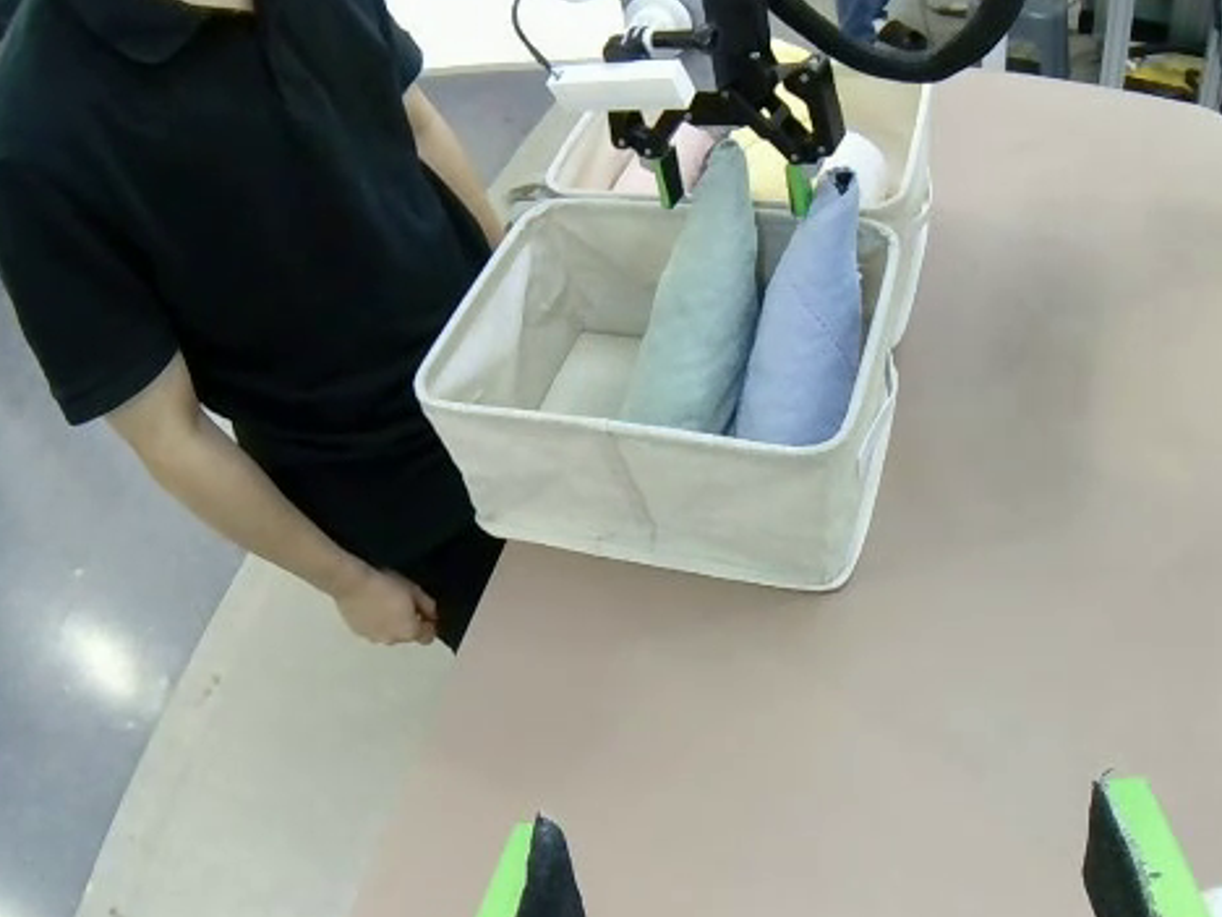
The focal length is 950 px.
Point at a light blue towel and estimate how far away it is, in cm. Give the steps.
Pixel: (805, 359)
Opposite edges: (767, 298), (861, 320)
Apparent size = sqrt((861 - 767)**2 + (320 - 298)**2) = 97 px
Actual size ~ 6.4 cm
Depth = focal length * actual size / apparent size = 950 * 6.4 / 97 = 62.7 cm
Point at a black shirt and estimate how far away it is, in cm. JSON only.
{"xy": [202, 184], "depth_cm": 54.9}
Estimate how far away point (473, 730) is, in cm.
59.1
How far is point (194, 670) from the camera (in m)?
1.695
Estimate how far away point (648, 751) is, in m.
0.575
